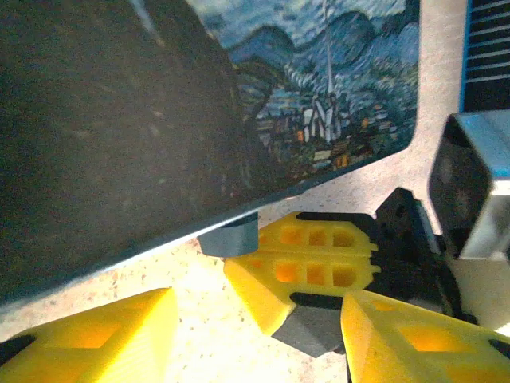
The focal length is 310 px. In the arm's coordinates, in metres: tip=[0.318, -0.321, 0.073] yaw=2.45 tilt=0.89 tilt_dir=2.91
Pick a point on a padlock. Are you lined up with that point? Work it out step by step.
Padlock: pixel (229, 238)
Spot straight below the gripper: (155, 258)
Offset right in the image ≈ 0.017 m
Offset up in the image ≈ 0.012 m
Image right, in the arm's axes = (cos(yaw), sin(yaw)) = (cos(2.45), sin(2.45)) = (-0.770, 0.638)
Image up, in the arm's axes = (-sin(yaw), cos(yaw)) = (-0.638, -0.770)
Move = offset right · image right + offset up · image up = 0.017 · (-0.770, 0.638) + 0.012 · (-0.638, -0.770) = (-0.021, 0.002) m
New position = tip + move = (0.318, -0.321) + (-0.021, 0.002) = (0.297, -0.319) m
Length of the move = √((-0.021)² + 0.002²) = 0.021 m
Lined up (within 0.02 m)? 0.021 ≥ 0.02, so no
